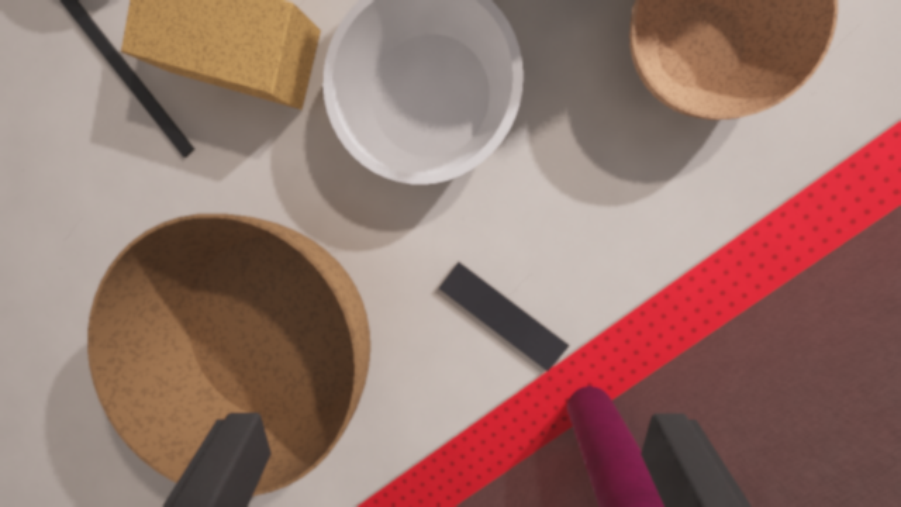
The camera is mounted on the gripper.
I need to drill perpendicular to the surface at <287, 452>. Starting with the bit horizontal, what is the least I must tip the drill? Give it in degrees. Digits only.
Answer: 14
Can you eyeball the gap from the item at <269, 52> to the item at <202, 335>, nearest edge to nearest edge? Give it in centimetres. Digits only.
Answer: 6.3
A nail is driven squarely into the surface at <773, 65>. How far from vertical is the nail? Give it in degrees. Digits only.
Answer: 48
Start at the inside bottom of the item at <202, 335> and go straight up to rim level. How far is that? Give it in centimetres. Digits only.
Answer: 5.3
